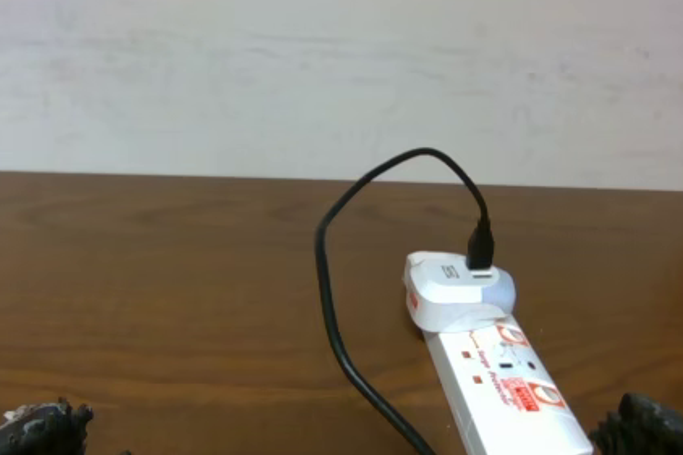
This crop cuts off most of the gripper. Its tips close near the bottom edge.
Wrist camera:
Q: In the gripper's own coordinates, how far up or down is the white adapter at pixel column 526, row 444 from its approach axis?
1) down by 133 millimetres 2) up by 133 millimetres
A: 1
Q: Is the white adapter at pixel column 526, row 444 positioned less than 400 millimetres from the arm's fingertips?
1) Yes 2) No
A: 1
